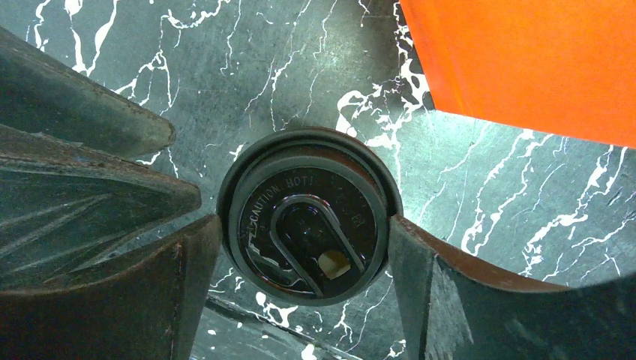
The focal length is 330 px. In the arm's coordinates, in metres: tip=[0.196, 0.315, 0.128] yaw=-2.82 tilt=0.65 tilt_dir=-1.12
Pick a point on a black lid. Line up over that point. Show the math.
Black lid: at (304, 217)
Spot straight below the gripper: (301, 221)
Error right in the image ≈ 0.003 m
Error up in the image ≈ 0.005 m
Image right, in the arm's axes = (cos(yaw), sin(yaw)) = (cos(-2.82), sin(-2.82)) = (-0.949, -0.316)
Image up, in the arm's axes = (-sin(yaw), cos(yaw)) = (0.316, -0.949)
Move = error right × image right + error up × image up = 0.003 × (-0.949, -0.316) + 0.005 × (0.316, -0.949) = (-0.001, -0.006) m
Goal = tip + move = (0.196, 0.315) + (-0.001, -0.006) = (0.195, 0.309) m
Distance to move = √((-0.001)² + (-0.006)²) = 0.006 m
Lined up already (within 0.02 m)? 0.006 < 0.02, so yes
